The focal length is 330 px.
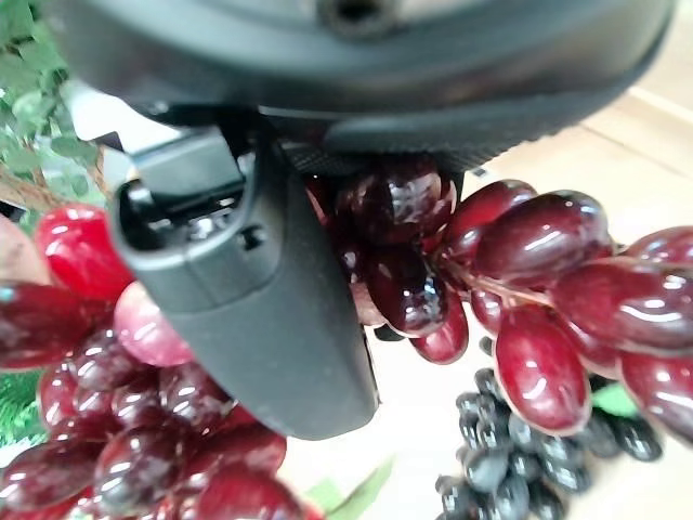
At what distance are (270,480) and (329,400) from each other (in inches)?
1.30

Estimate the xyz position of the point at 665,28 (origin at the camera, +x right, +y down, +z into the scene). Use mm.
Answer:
(47, -35, 46)

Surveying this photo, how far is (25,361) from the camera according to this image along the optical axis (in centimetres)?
8.1

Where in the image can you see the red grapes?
(540,248)

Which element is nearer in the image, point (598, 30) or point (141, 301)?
point (598, 30)

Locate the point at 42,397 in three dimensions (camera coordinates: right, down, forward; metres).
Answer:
(-0.085, 0.036, 0.091)

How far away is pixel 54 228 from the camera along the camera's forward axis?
87mm

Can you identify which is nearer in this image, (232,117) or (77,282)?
(232,117)

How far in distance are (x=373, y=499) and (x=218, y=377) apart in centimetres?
24.3

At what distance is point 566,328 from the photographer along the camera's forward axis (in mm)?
80

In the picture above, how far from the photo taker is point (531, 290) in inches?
3.26

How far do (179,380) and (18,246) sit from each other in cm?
5.4

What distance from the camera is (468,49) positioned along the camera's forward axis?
0.042 m

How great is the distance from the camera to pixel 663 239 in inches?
2.73

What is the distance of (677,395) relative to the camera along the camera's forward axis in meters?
0.063

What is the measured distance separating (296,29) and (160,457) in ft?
0.307

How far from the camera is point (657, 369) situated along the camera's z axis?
0.066 m
